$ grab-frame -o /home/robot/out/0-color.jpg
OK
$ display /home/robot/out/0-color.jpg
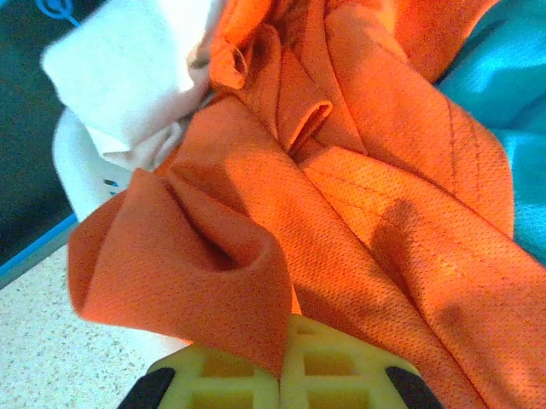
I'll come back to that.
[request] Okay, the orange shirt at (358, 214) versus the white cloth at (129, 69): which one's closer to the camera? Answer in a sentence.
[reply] Between the white cloth at (129, 69) and the orange shirt at (358, 214), the nearer to the camera turns out to be the orange shirt.
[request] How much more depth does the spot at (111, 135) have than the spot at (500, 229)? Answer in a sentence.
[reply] Relative to the spot at (500, 229), the spot at (111, 135) is further back by 59 mm.
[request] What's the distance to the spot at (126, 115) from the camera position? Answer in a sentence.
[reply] The camera sees the spot at (126, 115) at a depth of 155 mm.
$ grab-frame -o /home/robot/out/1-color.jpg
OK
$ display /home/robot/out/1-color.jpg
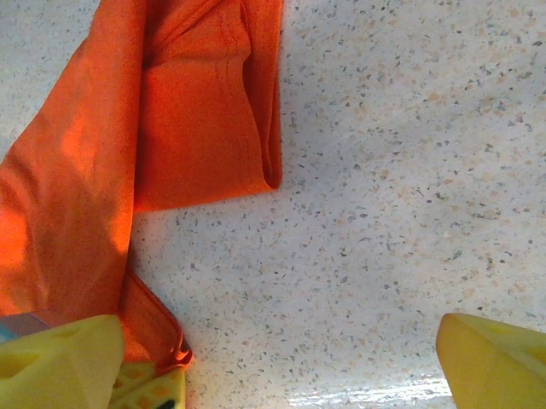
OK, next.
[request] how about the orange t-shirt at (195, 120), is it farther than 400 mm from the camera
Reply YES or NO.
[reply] NO.
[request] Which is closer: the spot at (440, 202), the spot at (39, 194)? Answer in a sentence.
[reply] Between the spot at (39, 194) and the spot at (440, 202), the nearer to the camera turns out to be the spot at (440, 202).
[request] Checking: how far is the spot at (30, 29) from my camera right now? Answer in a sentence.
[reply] The range from the camera to the spot at (30, 29) is 310 mm.
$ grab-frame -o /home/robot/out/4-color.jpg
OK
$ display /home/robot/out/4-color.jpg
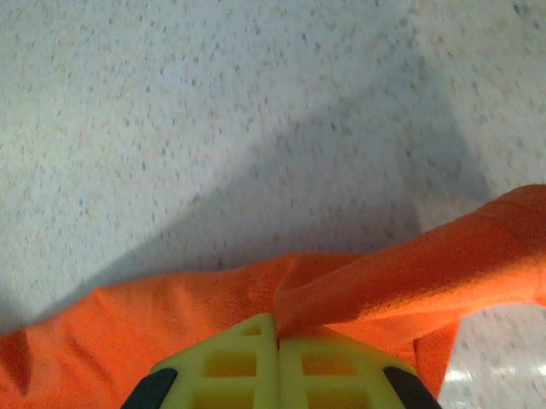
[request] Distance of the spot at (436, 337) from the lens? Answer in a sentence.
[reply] From the look of it, the spot at (436, 337) is 154 mm from the camera.
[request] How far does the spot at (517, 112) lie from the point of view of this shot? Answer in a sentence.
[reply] The spot at (517, 112) sits 140 mm from the camera.
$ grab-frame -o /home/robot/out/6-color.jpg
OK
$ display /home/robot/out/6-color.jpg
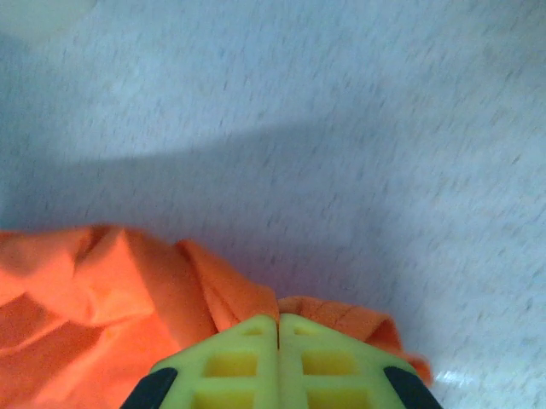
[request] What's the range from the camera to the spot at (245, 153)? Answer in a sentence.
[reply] In camera coordinates, the spot at (245, 153) has a depth of 301 mm.
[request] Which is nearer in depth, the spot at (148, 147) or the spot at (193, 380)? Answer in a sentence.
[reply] Comparing the spot at (148, 147) and the spot at (193, 380), the smaller distance from the camera belongs to the spot at (193, 380).
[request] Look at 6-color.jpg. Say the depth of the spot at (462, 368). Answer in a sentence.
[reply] The distance between the lens and the spot at (462, 368) is 245 mm.
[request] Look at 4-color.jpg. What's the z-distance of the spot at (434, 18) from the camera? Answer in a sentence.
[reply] The distance between the lens and the spot at (434, 18) is 147 mm.
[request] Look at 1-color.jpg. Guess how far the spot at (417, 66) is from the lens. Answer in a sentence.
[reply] The spot at (417, 66) has a depth from the camera of 156 mm.
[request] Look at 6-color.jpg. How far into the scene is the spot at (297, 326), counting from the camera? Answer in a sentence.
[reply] The spot at (297, 326) has a depth from the camera of 82 mm.
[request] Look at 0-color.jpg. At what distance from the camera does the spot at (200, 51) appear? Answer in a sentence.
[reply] In camera coordinates, the spot at (200, 51) has a depth of 147 mm.
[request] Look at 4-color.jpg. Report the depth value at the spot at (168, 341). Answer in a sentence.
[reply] The camera's distance to the spot at (168, 341) comes out to 218 mm.
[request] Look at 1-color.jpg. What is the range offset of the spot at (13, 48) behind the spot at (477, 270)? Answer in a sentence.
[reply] Subtracting the depth of the spot at (477, 270) from that of the spot at (13, 48) gives 180 mm.
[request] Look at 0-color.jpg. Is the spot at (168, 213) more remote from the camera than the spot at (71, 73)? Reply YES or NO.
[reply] NO.
